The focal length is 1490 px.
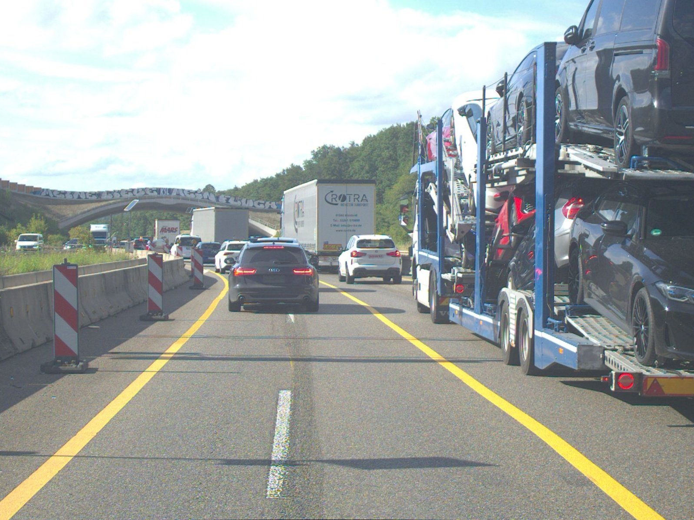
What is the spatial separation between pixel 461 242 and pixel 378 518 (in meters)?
17.1

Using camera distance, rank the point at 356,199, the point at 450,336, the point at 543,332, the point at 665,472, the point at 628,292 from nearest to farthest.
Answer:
1. the point at 665,472
2. the point at 628,292
3. the point at 543,332
4. the point at 450,336
5. the point at 356,199

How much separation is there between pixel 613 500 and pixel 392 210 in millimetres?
54318

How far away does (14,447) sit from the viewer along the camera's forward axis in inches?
419

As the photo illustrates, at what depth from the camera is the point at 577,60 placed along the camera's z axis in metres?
14.9

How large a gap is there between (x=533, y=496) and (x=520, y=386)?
21.5 ft

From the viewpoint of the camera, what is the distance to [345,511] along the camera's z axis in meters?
8.26

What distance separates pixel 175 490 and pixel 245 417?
3518mm

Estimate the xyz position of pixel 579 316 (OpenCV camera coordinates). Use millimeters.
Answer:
(2334, 558, 14961)

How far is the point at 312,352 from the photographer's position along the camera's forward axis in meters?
19.6

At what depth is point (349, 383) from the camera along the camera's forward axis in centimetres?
1547

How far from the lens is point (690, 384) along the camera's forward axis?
1145 centimetres

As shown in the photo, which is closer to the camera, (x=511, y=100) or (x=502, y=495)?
(x=502, y=495)

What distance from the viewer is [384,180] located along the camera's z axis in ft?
207

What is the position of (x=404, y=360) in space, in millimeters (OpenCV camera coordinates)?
(715, 1235, 18443)

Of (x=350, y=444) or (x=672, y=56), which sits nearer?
(x=350, y=444)

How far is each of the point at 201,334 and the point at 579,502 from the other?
49.1ft

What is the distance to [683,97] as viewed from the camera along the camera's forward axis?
39.2ft

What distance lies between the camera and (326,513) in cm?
812

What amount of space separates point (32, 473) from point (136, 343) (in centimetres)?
1140

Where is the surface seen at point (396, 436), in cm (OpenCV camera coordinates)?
(38, 134, 1140)

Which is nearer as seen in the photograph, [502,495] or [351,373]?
[502,495]

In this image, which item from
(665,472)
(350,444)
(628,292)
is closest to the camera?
(665,472)
